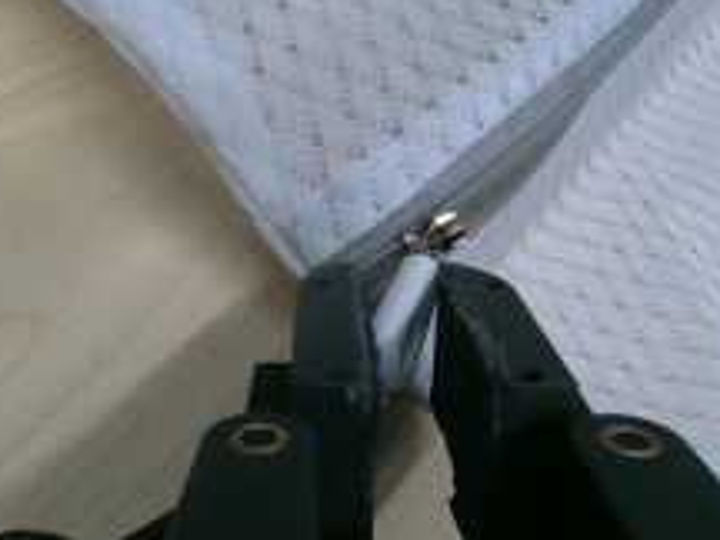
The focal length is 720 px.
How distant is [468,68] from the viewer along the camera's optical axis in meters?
0.118

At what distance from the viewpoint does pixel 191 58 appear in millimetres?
105

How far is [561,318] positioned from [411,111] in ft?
0.135

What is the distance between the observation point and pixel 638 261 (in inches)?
5.49

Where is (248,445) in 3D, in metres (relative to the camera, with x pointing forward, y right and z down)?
(0.067, -0.010, 0.016)

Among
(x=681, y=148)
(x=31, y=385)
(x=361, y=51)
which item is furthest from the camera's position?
(x=681, y=148)

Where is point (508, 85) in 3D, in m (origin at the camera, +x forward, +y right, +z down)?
(0.118, 0.024, -0.030)

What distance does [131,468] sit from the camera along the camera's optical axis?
9.8cm

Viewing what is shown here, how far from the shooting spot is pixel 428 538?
0.105 meters

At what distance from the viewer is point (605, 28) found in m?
0.138

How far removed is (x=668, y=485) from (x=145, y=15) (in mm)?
96

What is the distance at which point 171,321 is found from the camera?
10.9 centimetres

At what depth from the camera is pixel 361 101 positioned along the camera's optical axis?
0.110 metres

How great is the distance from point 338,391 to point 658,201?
0.334ft

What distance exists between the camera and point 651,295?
13.7 centimetres

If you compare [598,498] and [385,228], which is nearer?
[598,498]

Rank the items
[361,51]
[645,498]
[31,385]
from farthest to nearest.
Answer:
[361,51] → [31,385] → [645,498]

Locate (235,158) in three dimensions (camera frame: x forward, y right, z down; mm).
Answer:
(101, -18, -16)

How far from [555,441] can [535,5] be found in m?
0.094

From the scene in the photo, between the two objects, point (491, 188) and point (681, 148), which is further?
point (681, 148)

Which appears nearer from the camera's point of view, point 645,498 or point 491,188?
point 645,498

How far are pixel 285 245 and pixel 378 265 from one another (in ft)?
0.044

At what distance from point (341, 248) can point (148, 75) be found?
4.1 cm
